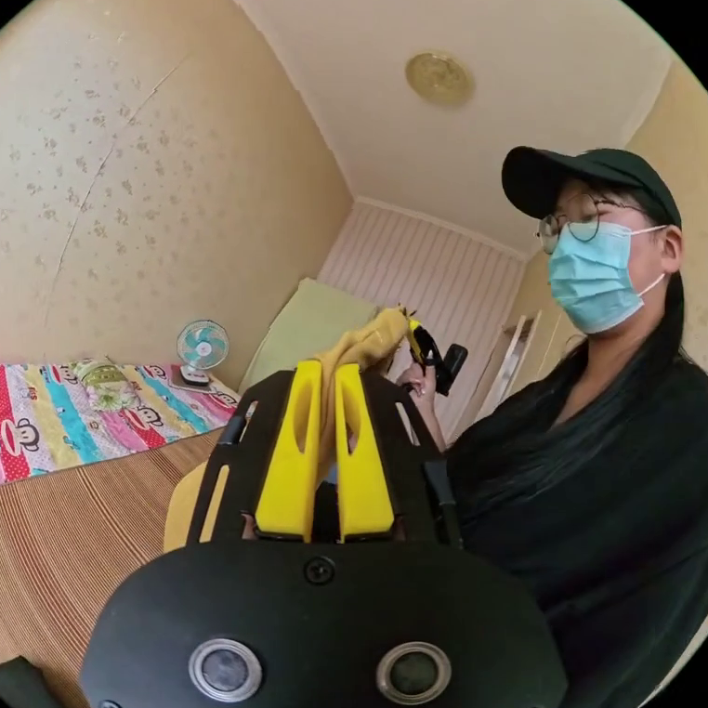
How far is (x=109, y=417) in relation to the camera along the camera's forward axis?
3.059 ft

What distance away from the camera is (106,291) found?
1.13 meters

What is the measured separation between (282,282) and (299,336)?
60.3 centimetres

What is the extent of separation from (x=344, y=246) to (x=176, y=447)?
281.7 centimetres

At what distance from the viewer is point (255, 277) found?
7.427 ft

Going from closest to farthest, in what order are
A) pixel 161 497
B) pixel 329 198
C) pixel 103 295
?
1. pixel 161 497
2. pixel 103 295
3. pixel 329 198

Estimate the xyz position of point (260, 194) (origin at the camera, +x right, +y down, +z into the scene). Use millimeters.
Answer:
(-774, -1380, 1924)

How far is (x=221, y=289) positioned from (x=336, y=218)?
1.78 m

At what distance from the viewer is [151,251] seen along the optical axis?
132.6 cm

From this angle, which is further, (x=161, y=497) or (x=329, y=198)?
(x=329, y=198)

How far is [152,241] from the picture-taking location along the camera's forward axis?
1.31 m

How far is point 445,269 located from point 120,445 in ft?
10.22

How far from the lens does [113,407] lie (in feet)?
3.31

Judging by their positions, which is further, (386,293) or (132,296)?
(386,293)

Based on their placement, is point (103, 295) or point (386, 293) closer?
point (103, 295)

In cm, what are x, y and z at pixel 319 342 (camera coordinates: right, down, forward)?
(-34.5, -11.7, 258.5)

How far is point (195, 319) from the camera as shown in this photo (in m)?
1.85

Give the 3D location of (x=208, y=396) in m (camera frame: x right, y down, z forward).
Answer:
(-1.036, 0.296, 1.671)

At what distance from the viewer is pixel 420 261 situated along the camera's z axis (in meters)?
2.83

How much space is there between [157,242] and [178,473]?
145.1cm

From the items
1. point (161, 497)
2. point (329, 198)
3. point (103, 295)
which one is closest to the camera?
point (161, 497)

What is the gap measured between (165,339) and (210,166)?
1.33 m

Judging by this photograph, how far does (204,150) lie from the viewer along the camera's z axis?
1.32 m
